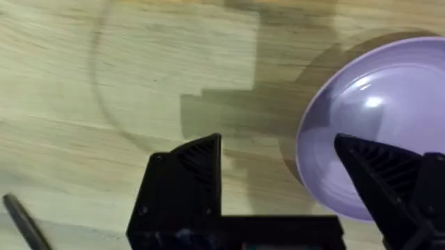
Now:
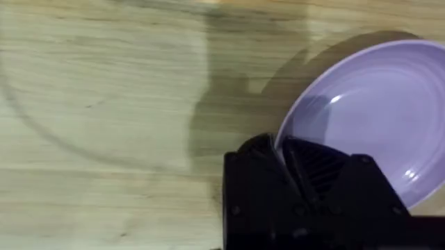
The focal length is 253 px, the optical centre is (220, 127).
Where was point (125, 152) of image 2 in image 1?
[177, 121]
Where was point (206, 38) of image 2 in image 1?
[251, 29]
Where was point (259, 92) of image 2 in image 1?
[294, 78]
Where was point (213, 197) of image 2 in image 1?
[245, 171]
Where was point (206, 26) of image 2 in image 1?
[252, 19]
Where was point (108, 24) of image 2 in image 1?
[178, 16]
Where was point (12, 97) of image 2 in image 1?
[102, 69]
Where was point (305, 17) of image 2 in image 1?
[335, 14]
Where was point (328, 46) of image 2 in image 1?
[356, 39]
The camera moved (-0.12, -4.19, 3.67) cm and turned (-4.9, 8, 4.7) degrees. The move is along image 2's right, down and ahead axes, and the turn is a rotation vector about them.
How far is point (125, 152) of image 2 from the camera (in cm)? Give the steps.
Match in image 1: (177, 121)
Lens distortion: small
Without the rotation = (177, 121) rotated by (4.9, -8, -4.7) degrees = (138, 104)
Shift in y = 104 - 152 = -48 px
Pixels from centre = 104 - 127 = -23 px
Depth = (focal length * move down - pixels from centre * move ahead) / shift = (253 * (-4.19) - (-23) * 3.67) / (-48) = (-1060.07 - (-84.41)) / (-48) = -975.66 / (-48) = 20.3 cm
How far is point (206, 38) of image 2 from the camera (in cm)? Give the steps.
Match in image 1: (251, 29)
Lens distortion: small
Without the rotation = (251, 29) rotated by (4.9, -8, -4.7) degrees = (207, 3)
Shift in y = 3 - 38 = -35 px
Pixels from centre = 3 - 127 = -124 px
Depth = (focal length * move down - pixels from centre * move ahead) / shift = (253 * (-4.19) - (-124) * 3.67) / (-35) = (-1060.07 - (-455.08)) / (-35) = -604.99 / (-35) = 17.3 cm
